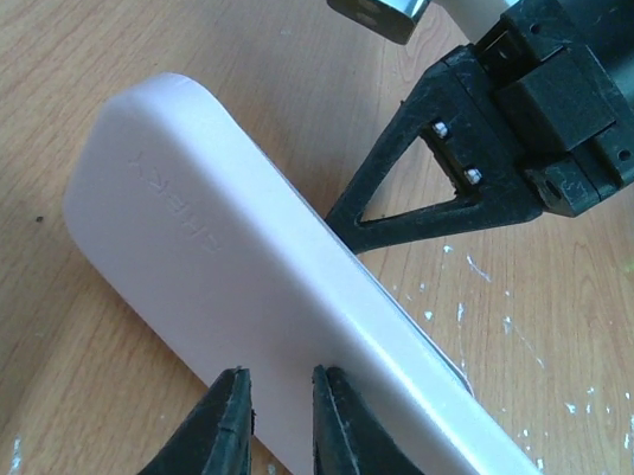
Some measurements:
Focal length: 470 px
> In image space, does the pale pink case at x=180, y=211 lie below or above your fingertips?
In the photo, the pale pink case at x=180, y=211 is above the fingertips.
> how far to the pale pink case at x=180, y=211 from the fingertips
The Euclidean distance from the gripper fingertips to the pale pink case is 44 mm.
